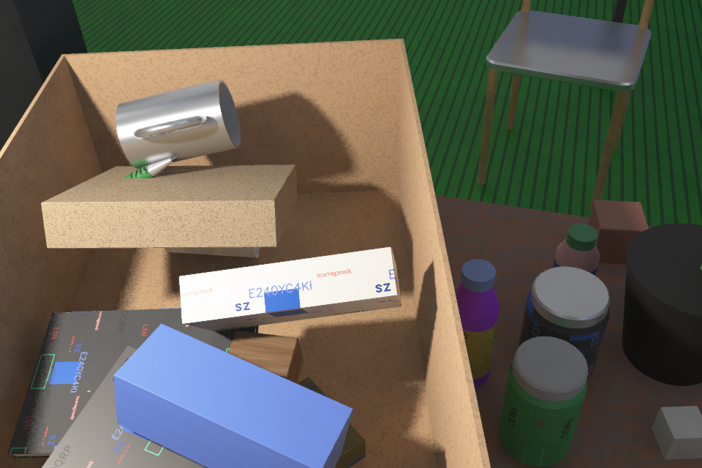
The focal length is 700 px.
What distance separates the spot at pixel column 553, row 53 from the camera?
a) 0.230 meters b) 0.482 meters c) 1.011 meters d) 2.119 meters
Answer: d
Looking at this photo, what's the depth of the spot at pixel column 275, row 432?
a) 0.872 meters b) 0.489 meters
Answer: b
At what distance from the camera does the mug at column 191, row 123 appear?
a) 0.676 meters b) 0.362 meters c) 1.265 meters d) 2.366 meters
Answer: a
